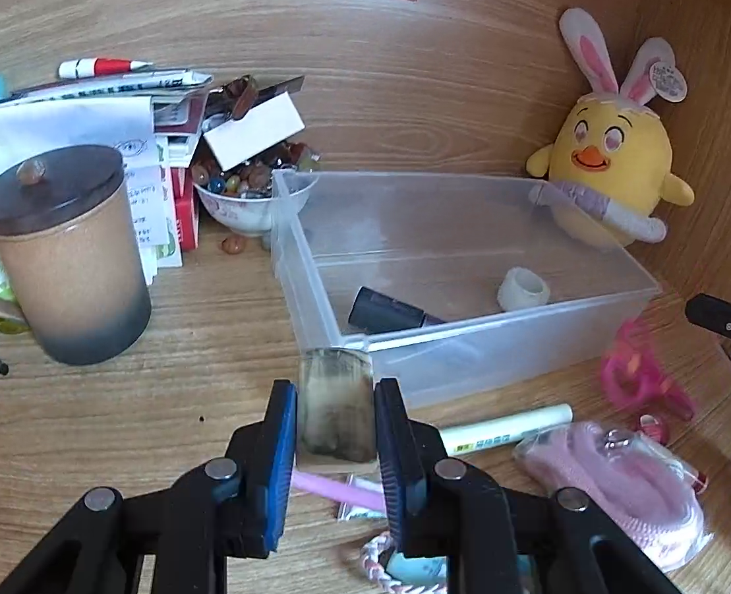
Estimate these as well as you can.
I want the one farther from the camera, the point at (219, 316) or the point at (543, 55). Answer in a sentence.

Between the point at (219, 316) and the point at (543, 55), the more distant from the lens is the point at (543, 55).

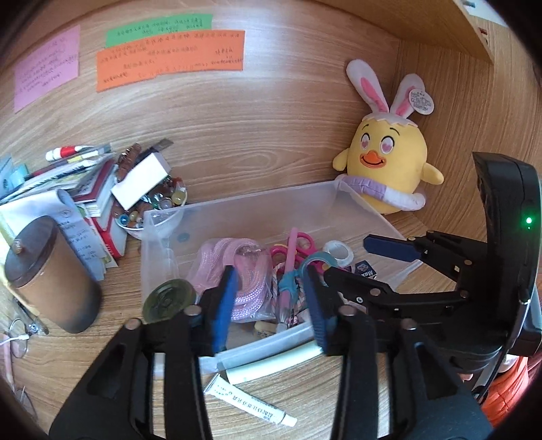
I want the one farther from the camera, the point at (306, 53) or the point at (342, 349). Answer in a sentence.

Between the point at (306, 53) and the point at (342, 349), the more distant from the lens is the point at (306, 53).

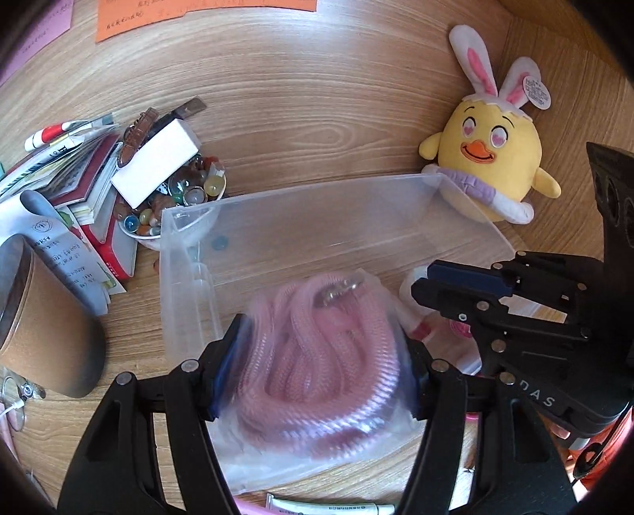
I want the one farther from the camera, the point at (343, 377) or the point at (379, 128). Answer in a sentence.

Between the point at (343, 377) and the point at (379, 128), the more distant from the lens is the point at (379, 128).

